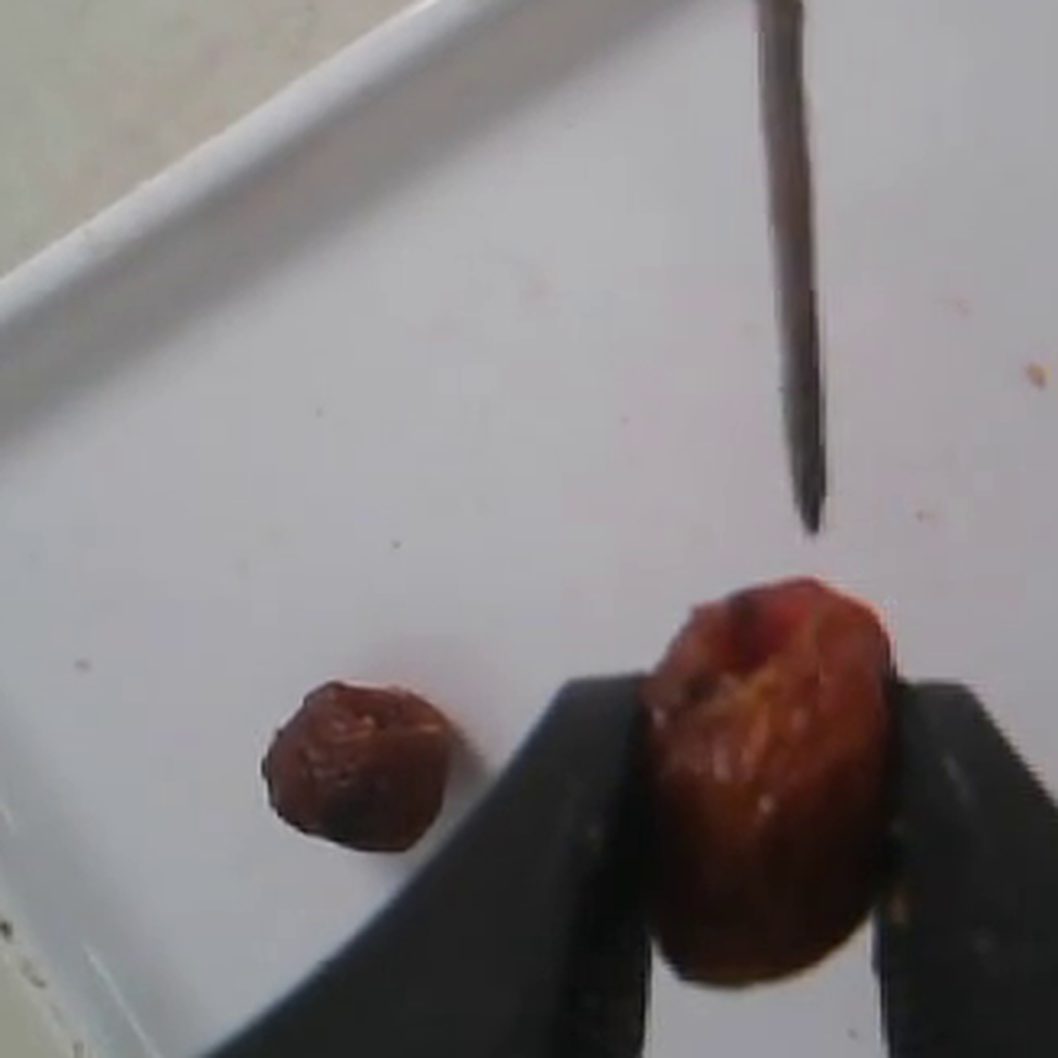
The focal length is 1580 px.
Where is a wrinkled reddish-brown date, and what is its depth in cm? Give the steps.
Pixel: (772, 688)
Opposite edges: (769, 588), (769, 978)
Apparent size = 978 - 588 = 390 px
Real size ~ 2.7 cm
Distance from the camera = focal length * real size / apparent size = 1580 * 2.7 / 390 = 10.9 cm
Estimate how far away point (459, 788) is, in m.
0.245
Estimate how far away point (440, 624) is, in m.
0.242
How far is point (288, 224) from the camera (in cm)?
23.9
